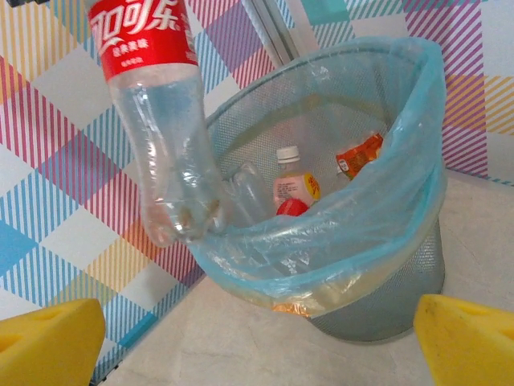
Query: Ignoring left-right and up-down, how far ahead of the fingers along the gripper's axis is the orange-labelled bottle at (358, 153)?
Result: Looks like 30.2cm.
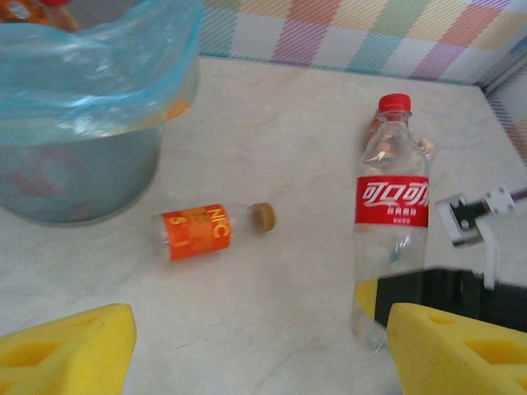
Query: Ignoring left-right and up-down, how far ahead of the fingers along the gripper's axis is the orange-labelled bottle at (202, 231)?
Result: Looks like 25.0cm.
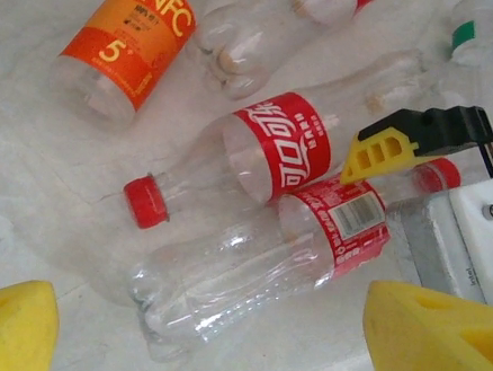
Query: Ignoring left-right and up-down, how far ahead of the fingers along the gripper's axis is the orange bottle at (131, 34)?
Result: Looks like 19.0cm.
